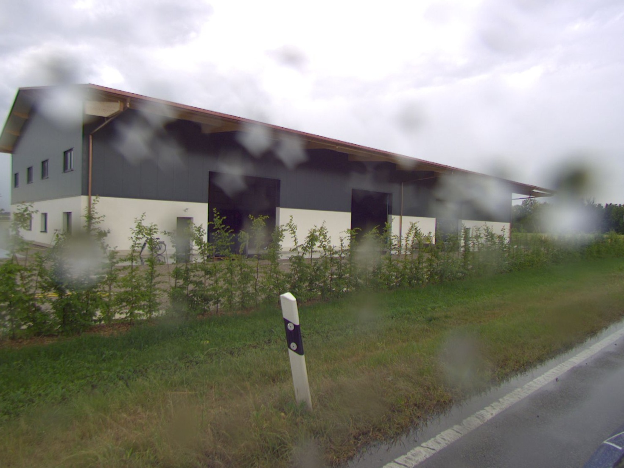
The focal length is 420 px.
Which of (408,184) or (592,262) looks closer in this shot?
(592,262)

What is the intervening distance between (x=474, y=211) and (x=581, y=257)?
29.0m

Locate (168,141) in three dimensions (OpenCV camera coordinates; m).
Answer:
(-8.38, -5.17, 24.00)

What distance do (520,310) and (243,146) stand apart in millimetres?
22432

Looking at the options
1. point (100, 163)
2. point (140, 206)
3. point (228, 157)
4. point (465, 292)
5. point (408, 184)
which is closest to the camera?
point (465, 292)

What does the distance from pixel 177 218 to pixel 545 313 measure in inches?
840

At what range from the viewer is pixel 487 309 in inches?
367

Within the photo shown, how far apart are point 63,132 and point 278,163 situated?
538 inches

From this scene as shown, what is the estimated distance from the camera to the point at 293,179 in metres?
31.1

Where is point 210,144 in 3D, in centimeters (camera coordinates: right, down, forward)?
(-636, -538, 2597)

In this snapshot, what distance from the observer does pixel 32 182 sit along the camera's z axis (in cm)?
2915

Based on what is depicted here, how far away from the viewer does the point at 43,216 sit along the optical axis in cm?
2753

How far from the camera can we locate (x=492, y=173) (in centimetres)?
4282

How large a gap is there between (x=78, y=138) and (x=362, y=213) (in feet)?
181

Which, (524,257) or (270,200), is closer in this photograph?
(524,257)

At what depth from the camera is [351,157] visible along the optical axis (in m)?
35.2

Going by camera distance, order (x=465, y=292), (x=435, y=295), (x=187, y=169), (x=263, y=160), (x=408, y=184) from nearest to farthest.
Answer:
(x=435, y=295)
(x=465, y=292)
(x=187, y=169)
(x=263, y=160)
(x=408, y=184)

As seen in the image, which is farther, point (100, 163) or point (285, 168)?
point (285, 168)

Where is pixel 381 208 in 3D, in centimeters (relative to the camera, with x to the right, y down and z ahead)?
(1204, -438, 7549)

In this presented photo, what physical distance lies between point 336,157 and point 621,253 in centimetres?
2106

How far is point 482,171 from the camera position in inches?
1628

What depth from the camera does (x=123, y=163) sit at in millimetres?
22230

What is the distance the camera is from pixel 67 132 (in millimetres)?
22528
